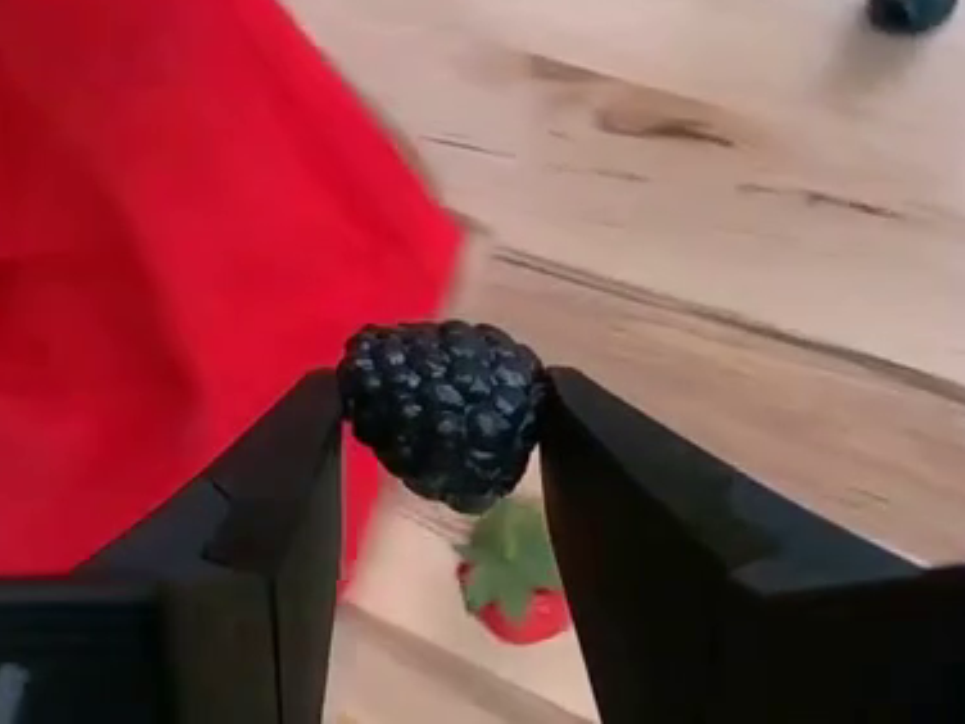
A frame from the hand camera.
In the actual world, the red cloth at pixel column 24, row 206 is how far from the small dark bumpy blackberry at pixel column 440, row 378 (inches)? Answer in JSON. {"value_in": 7.8}
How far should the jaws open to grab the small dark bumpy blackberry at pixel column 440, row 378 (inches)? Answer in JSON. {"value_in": 1.0}
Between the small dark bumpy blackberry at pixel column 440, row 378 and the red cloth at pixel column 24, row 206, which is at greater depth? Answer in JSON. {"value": "red cloth"}
